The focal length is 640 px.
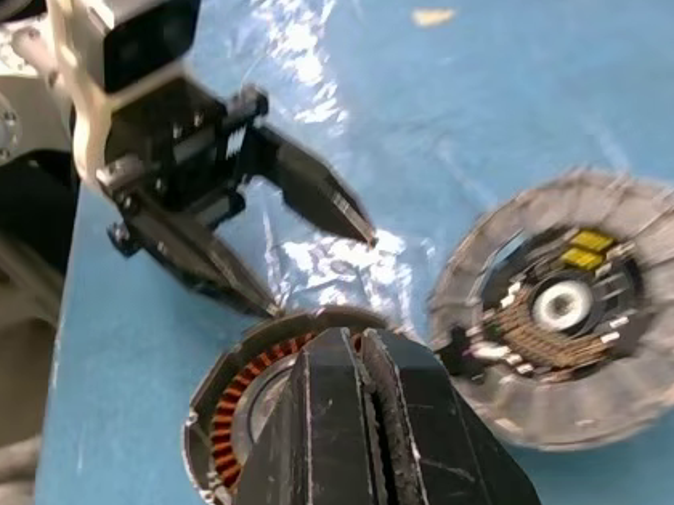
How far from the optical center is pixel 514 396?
8.14 inches

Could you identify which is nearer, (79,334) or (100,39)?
(100,39)

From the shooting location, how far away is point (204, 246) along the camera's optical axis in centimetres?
22.6

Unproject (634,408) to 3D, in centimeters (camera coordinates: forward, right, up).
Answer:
(19.1, 8.7, -4.6)

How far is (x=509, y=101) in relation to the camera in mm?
397

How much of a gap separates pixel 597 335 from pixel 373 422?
15.2cm

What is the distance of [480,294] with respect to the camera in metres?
0.229

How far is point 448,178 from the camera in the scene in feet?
1.177

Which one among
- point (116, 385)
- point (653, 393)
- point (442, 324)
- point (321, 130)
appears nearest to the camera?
point (653, 393)

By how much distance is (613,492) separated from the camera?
0.217 m

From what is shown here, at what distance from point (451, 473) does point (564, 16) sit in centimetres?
44.4

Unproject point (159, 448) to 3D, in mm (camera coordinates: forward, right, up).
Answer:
(273, -78, -87)

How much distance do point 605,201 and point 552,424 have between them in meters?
0.078

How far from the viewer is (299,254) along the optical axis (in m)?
0.342

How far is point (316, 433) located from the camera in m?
0.070

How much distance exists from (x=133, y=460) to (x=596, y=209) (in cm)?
21.2

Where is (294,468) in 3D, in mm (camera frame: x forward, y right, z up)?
(66, -4, -23)

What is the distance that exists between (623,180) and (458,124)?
0.178m

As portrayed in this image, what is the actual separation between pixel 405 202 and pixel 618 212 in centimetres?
14.4

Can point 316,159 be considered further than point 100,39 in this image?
Yes

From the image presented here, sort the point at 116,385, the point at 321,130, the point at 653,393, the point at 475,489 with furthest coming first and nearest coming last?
the point at 321,130 > the point at 116,385 > the point at 653,393 > the point at 475,489

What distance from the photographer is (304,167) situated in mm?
256

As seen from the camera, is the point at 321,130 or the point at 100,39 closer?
the point at 100,39
